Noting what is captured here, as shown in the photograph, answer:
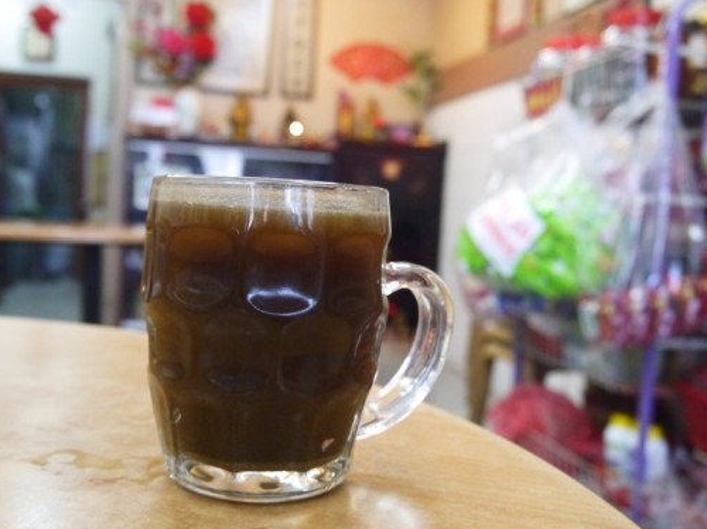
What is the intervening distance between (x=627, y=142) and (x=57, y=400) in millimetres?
1878

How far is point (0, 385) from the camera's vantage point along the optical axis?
0.69m

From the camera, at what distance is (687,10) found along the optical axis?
2.39 m

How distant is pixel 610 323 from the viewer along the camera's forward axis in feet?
6.60

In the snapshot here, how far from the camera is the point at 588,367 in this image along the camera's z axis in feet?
7.79

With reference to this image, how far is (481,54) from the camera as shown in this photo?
503 cm

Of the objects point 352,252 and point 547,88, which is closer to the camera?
point 352,252

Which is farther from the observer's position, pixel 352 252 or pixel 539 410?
pixel 539 410

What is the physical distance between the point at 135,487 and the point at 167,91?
17.8 feet

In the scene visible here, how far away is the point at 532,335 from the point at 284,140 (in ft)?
11.0

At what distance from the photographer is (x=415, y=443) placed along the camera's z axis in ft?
1.99

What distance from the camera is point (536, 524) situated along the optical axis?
1.49 ft

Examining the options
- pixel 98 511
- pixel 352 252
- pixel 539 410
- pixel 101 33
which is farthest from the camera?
pixel 101 33

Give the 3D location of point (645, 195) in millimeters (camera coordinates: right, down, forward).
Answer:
(735, -173, 2106)

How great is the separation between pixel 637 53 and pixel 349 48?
12.4 feet

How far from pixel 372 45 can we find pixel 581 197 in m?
4.17

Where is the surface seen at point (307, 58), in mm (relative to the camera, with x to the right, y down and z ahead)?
(-324, -1448, 5826)

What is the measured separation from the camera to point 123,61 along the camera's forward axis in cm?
562

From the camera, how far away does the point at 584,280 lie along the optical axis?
2.02 m

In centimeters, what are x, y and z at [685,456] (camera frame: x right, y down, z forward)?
(92, 53, 231)

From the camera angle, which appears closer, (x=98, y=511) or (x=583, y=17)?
(x=98, y=511)

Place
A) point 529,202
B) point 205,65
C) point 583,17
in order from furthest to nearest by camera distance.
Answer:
point 205,65 → point 583,17 → point 529,202

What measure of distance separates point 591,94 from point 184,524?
7.70ft
